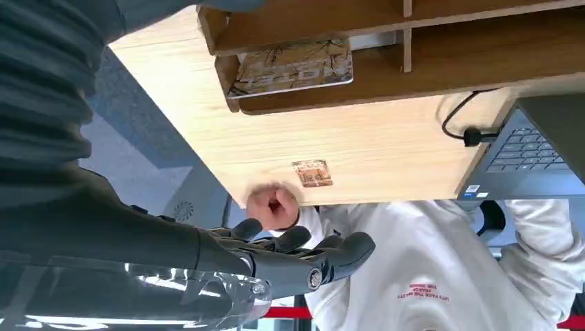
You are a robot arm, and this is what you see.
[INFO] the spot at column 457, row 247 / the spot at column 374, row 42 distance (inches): 31.1
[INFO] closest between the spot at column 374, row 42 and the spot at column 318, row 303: spot at column 374, row 42
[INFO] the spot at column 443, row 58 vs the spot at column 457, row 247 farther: spot at column 457, row 247
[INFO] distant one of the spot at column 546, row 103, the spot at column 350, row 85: spot at column 546, row 103
